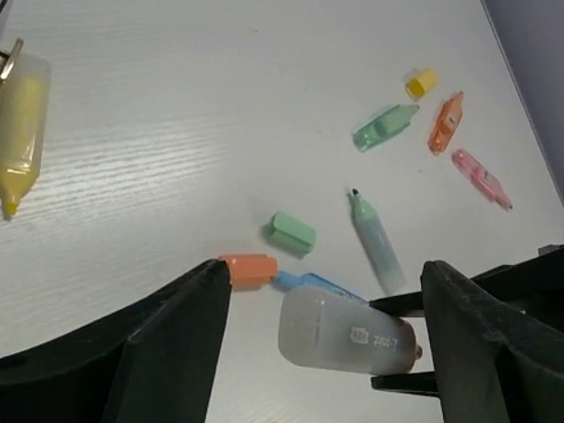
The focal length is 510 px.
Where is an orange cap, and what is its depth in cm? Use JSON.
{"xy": [253, 270], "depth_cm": 37.2}
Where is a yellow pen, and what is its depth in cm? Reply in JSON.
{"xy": [23, 100], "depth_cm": 30.4}
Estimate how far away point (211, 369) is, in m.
0.127
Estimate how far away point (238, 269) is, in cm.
36.5
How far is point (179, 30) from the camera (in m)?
0.403
